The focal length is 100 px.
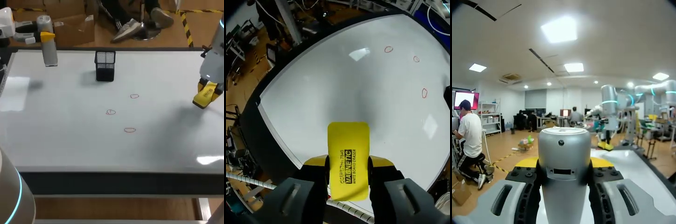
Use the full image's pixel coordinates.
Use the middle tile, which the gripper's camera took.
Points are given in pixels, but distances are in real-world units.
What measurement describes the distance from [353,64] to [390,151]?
0.703ft

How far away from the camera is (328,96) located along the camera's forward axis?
203 millimetres

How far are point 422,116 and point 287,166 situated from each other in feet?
1.166

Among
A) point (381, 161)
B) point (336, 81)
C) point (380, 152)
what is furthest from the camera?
point (336, 81)

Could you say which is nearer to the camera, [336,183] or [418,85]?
[336,183]

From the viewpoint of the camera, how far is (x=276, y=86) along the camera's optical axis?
21.8cm

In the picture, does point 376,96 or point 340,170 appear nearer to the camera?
point 340,170

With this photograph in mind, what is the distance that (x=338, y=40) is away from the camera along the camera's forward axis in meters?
0.228

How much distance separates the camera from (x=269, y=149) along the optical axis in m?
0.194

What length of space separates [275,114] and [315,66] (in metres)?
0.151

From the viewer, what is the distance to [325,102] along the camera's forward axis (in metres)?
0.201

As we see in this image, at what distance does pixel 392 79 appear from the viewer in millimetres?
201

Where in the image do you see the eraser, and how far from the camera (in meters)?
(347, 154), 0.092 meters

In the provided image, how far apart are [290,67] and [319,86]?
11.0 centimetres

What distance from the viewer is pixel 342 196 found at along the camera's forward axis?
0.084 metres

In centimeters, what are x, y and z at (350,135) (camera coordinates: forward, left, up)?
(9.8, -1.3, -2.5)

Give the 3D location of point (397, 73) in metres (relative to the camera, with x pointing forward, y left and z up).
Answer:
(0.202, -0.147, 0.100)

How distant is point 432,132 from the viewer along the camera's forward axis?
172 mm
